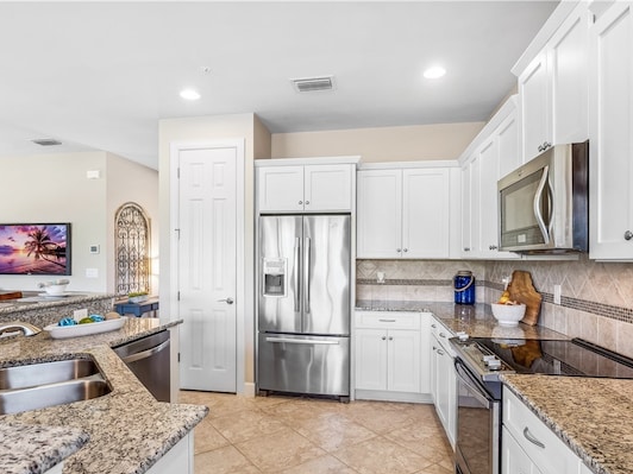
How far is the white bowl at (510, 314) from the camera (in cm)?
267.6
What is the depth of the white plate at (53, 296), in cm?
286.6
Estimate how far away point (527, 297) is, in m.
2.81
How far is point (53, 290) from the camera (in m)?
2.82
